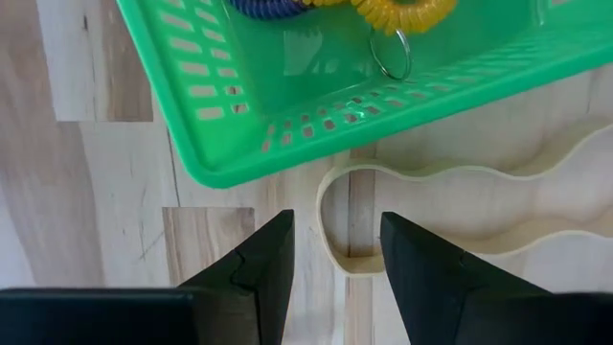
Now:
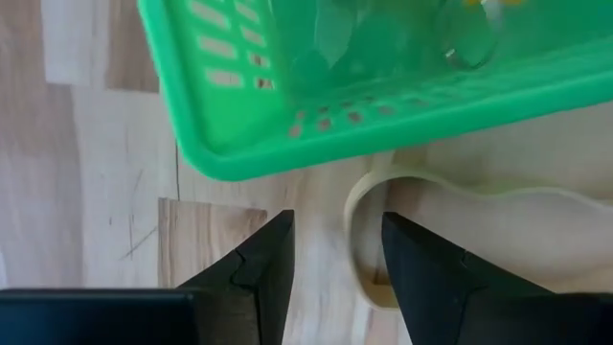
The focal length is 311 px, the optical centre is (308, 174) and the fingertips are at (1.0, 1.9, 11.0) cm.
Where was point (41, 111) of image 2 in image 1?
[54, 146]
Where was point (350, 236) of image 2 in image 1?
[322, 219]
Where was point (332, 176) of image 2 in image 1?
[303, 173]
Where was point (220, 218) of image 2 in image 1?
[216, 218]
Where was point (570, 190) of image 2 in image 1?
[489, 167]
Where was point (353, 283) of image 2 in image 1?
[330, 258]
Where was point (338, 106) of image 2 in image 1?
[298, 121]
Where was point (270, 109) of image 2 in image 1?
[247, 128]
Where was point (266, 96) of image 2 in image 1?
[242, 117]
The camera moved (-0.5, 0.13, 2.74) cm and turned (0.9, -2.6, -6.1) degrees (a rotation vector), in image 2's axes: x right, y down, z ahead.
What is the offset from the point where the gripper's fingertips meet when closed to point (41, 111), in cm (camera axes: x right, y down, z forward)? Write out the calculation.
Same point in image 1: (54, 146)
Lens distortion: small
With the camera's turn undone = (54, 146) rotated by (-0.9, 2.6, 6.1) degrees = (81, 127)
Disparity in x = 81 − 41 = 40 px
Pixels from centre = 81 − 308 = -227 px
Depth = (focal length × move right − pixels from centre × move ahead) ÷ disparity = (311 × (-0.5) − (-227) × 2.74) ÷ 40 = (-155.5 − (-621.98)) ÷ 40 = 466.48 ÷ 40 = 11.7 cm
Right of the camera ≈ -10.2 cm
Down from the camera ≈ -2.4 cm
Offset = (right, down, depth) − fingertips = (-10.2, -2.4, 11.7) − (1.0, 1.9, 11.0) = (-11.2, -4.3, 0.7) cm
Between the fingers? no
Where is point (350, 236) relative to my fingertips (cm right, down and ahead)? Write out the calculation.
Same point in image 1: (322, 219)
Lens distortion: small
With the camera's turn undone = (322, 219) rotated by (-0.9, 2.6, 6.1) degrees = (331, 226)
Disparity in x = 331 − 350 = -19 px
Pixels from centre = 331 − 308 = 23 px
Depth = (focal length × move right − pixels from centre × move ahead) ÷ disparity = (311 × (-0.5) − 23 × 2.74) ÷ (-19) = (-155.5 − 63.02) ÷ (-19) = -218.52 ÷ (-19) = 11.5 cm
Right of the camera = (x − centre x) × depth ÷ focal length = (350 − 308) × 11.5 ÷ 311 = 1.6 cm
Down from the camera = (y − centre y) × depth ÷ focal length = (236 − 174) × 11.5 ÷ 311 = 2.3 cm
Offset = (right, down, depth) − fingertips = (1.6, 2.3, 11.5) − (1.0, 1.9, 11.0) = (0.6, 0.4, 0.5) cm
Between the fingers? yes
